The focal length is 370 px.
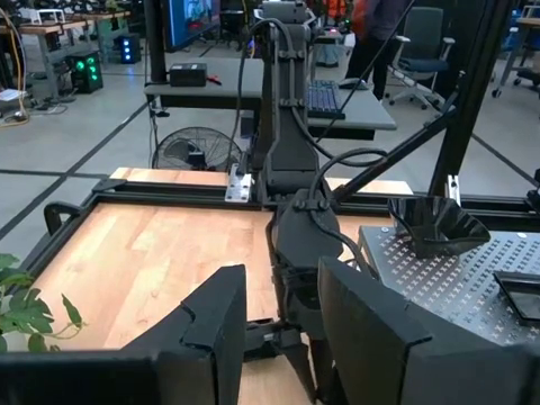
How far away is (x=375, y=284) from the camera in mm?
86

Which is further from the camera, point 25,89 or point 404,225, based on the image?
point 25,89

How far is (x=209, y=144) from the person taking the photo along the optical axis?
1823mm

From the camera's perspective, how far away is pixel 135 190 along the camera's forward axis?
833 mm

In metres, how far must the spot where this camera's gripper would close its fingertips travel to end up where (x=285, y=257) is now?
0.221

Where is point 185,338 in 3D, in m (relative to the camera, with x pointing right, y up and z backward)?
(-0.015, -0.023, -0.061)

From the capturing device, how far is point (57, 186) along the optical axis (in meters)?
2.618

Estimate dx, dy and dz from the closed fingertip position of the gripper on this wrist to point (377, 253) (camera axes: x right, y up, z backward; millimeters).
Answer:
(119, -38, -312)

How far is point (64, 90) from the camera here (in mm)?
4639

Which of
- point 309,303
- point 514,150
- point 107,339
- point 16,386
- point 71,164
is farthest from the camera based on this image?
point 514,150

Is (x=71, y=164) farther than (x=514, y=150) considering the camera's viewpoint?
No

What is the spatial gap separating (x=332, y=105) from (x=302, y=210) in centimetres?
98.8

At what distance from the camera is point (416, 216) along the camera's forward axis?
1.599ft

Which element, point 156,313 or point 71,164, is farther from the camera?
point 71,164

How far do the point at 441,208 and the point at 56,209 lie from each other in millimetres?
691

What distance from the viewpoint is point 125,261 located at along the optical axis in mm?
631

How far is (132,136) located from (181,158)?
203.5 cm

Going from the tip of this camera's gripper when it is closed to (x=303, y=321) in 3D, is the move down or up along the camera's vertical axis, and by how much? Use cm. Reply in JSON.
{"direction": "down", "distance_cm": 9.4}

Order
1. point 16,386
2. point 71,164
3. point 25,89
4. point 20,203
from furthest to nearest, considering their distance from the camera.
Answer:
point 25,89, point 71,164, point 20,203, point 16,386

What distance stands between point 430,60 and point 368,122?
3.981m

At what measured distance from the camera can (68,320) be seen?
1.673 feet

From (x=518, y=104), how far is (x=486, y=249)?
17.721 ft

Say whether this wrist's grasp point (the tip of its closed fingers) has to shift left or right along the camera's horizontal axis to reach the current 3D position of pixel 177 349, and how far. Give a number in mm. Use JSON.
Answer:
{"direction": "left", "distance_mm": 17}

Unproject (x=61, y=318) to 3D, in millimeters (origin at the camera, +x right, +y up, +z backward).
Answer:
(-308, -172, -511)

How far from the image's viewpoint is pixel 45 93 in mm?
4425

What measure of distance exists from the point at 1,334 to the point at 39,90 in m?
5.038

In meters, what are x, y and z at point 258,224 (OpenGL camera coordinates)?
(-0.026, -0.046, -0.757)
